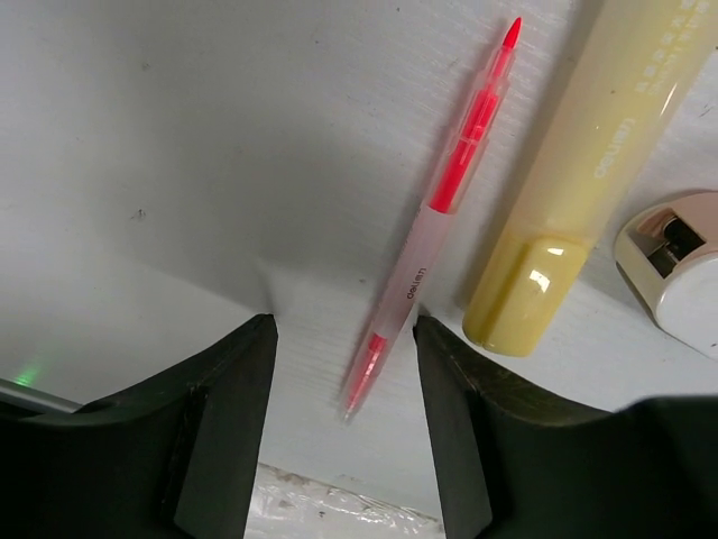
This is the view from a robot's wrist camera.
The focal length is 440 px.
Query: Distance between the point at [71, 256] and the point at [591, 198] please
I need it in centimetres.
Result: 15.6 centimetres.
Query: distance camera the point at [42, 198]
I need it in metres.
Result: 0.131 metres.
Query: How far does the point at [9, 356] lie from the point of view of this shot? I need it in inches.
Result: 7.0 inches.
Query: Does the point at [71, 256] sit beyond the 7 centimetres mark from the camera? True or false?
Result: True.
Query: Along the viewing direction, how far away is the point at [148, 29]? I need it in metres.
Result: 0.101 metres.
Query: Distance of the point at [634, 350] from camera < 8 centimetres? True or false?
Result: False.
